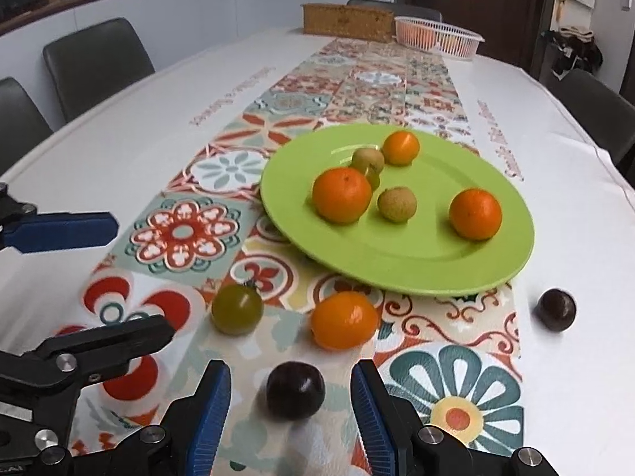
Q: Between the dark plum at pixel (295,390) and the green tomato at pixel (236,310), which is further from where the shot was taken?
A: I think the green tomato.
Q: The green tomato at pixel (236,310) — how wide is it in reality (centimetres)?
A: Around 2.8 centimetres, I'd say.
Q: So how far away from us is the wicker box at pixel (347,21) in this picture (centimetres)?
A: Roughly 78.3 centimetres from the viewpoint.
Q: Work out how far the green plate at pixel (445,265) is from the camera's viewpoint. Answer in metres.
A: The depth is 0.206 metres.
